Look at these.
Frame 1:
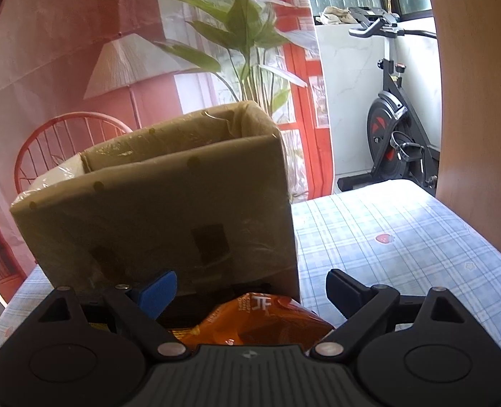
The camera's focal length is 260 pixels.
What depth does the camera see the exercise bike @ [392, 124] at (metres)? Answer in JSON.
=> {"value_m": 1.099}
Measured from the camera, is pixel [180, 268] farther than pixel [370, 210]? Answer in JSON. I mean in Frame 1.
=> {"value": false}
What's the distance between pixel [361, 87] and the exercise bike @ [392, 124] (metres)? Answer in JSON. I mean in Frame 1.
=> {"value_m": 0.489}
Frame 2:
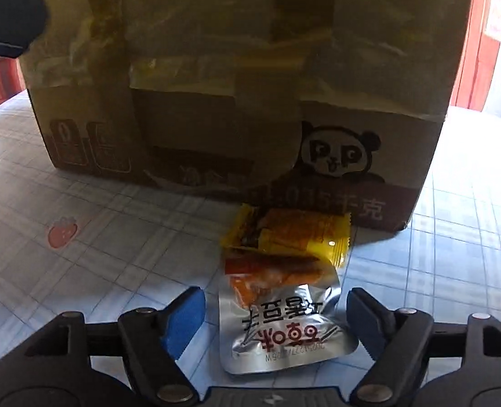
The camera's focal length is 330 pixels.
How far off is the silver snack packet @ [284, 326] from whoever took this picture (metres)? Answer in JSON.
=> {"value_m": 0.142}
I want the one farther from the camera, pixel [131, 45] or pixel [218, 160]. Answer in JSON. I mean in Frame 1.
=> {"value": "pixel [131, 45]"}
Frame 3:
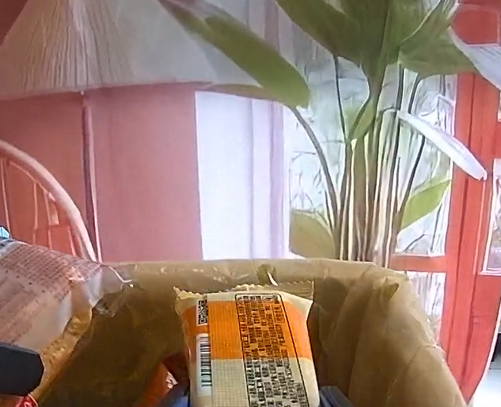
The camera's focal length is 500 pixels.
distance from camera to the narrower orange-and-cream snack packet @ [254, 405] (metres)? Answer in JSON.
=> {"value_m": 0.122}
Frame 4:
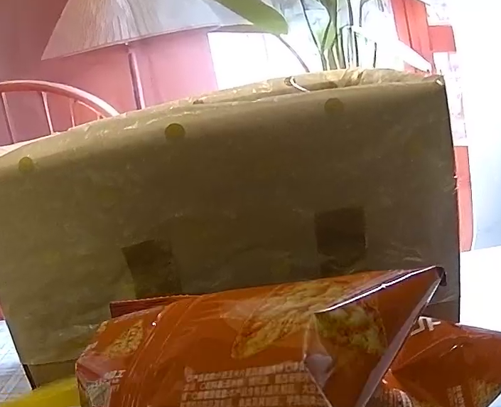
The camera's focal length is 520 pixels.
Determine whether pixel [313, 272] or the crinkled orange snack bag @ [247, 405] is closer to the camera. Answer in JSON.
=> {"value": "crinkled orange snack bag @ [247, 405]"}
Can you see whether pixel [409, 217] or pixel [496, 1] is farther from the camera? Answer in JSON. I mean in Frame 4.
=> {"value": "pixel [496, 1]"}
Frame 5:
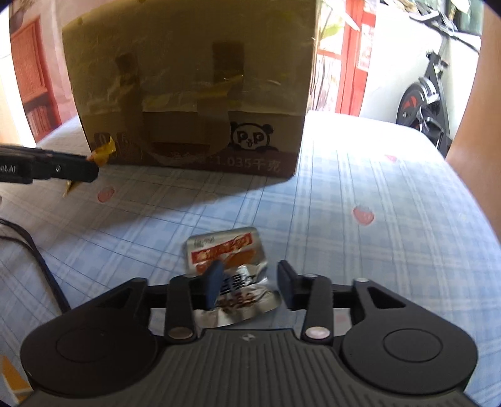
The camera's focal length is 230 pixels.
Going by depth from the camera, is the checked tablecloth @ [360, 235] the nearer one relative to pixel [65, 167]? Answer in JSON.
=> {"value": false}
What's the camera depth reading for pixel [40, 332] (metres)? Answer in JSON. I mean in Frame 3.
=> {"value_m": 0.179}
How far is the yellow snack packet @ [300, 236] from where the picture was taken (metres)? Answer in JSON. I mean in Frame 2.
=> {"value_m": 0.178}
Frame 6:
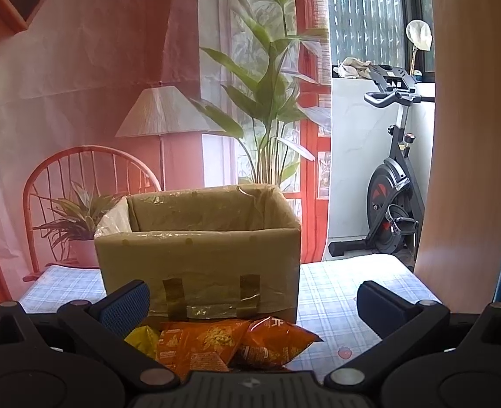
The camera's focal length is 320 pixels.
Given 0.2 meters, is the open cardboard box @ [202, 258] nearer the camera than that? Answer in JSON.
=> {"value": false}
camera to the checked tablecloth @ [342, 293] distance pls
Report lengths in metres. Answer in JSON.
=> {"value_m": 0.636}
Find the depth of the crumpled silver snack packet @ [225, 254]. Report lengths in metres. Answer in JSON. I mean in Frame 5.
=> {"value_m": 0.152}
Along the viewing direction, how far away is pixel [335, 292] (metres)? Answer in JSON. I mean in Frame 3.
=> {"value_m": 0.261}
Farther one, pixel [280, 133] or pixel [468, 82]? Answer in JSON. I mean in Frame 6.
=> {"value": "pixel [280, 133]"}
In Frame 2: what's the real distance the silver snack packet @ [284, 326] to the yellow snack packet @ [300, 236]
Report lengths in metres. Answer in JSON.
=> {"value_m": 0.053}
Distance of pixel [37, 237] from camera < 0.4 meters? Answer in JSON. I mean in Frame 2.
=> {"value": true}
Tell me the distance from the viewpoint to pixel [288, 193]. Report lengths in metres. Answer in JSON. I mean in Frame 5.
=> {"value_m": 0.244}
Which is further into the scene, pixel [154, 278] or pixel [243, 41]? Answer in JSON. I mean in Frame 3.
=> {"value": "pixel [243, 41]"}
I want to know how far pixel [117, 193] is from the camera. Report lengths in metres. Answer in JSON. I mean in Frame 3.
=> {"value_m": 0.493}
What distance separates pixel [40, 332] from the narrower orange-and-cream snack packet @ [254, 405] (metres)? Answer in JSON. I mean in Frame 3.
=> {"value_m": 0.100}
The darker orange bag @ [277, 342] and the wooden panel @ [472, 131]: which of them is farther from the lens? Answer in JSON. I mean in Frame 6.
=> {"value": "wooden panel"}
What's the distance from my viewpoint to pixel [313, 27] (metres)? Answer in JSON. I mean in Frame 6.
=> {"value_m": 0.813}
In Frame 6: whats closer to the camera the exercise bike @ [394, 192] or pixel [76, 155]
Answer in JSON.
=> {"value": "pixel [76, 155]"}
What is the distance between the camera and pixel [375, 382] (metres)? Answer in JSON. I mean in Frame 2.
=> {"value_m": 0.058}
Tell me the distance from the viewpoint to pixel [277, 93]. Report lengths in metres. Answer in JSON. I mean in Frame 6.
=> {"value_m": 0.838}
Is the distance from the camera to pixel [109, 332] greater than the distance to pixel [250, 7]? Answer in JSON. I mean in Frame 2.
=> {"value": false}
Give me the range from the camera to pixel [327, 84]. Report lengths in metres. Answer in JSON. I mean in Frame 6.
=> {"value_m": 0.876}
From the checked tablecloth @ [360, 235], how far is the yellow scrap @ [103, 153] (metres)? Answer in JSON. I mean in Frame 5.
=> {"value_m": 0.242}
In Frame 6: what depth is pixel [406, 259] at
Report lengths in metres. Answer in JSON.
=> {"value_m": 1.555}
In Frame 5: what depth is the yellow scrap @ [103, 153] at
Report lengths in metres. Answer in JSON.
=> {"value_m": 0.169}
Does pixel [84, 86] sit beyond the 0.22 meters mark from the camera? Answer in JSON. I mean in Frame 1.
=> {"value": true}
